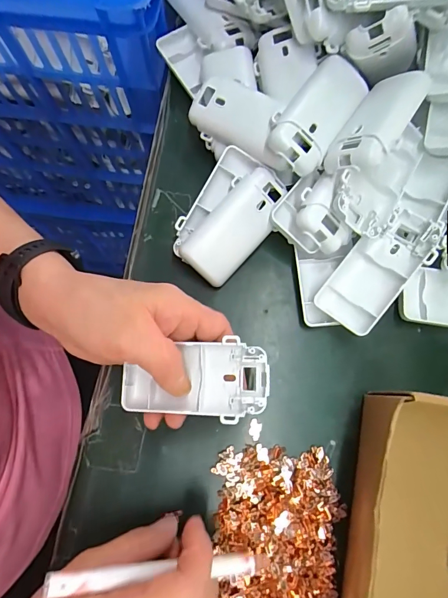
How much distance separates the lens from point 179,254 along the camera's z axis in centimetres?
29.2

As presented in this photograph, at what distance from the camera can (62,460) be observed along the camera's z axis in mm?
368

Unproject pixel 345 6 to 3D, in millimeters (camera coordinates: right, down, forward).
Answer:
(80, -192, 251)

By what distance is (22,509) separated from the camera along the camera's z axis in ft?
1.08

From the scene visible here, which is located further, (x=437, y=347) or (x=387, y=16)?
(x=437, y=347)

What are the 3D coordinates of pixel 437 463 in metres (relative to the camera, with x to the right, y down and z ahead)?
(0.153, 0.118, 0.272)

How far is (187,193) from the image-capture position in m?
0.32

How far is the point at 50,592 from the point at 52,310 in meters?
0.14

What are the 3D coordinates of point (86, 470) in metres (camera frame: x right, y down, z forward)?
(-0.098, 0.122, 0.272)

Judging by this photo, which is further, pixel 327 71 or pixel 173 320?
pixel 327 71

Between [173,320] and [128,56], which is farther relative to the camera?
[128,56]

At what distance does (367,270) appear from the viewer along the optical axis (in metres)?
0.28

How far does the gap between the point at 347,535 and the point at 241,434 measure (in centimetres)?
9.7

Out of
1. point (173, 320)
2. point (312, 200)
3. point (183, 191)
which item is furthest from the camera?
point (183, 191)

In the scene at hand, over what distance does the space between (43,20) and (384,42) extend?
0.27 m

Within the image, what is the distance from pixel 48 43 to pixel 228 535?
42.4 cm

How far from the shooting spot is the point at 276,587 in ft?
0.81

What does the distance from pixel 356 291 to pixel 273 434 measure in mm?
120

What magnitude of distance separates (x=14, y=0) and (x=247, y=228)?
252mm

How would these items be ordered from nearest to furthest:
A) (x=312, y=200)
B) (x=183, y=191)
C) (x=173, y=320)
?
(x=173, y=320) < (x=312, y=200) < (x=183, y=191)

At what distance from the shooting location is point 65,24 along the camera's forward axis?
1.030 ft

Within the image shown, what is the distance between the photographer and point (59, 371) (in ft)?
1.30

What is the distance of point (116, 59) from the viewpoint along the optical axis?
33.8 centimetres
